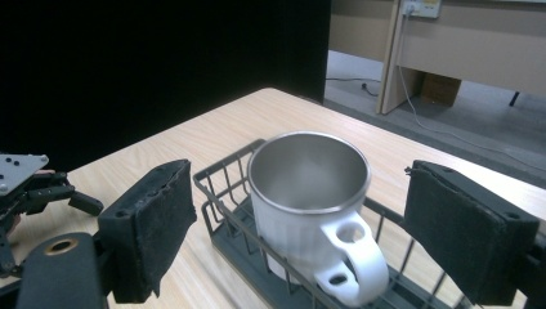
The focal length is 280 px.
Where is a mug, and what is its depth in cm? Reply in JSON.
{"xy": [308, 168], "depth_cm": 24.8}
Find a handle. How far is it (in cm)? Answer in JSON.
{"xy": [357, 291], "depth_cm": 17.6}
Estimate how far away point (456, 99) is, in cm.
188.6
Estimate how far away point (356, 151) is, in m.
0.211
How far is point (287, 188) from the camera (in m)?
0.254
